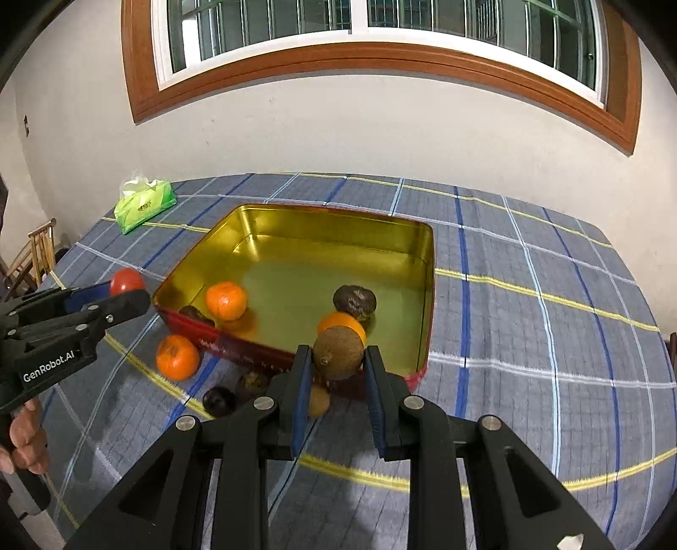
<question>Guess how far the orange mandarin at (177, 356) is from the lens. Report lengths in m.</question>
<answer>That's 0.178 m.</answer>
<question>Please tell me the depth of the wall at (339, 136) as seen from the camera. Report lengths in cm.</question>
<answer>It's about 54.1 cm away.</answer>
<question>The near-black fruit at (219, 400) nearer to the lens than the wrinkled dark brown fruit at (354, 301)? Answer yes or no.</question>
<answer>Yes.</answer>
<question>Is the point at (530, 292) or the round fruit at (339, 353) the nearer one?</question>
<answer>The round fruit at (339, 353), I think.</answer>
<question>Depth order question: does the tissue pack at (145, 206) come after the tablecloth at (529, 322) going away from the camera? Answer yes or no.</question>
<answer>Yes.</answer>
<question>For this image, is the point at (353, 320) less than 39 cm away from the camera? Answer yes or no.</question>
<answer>Yes.</answer>
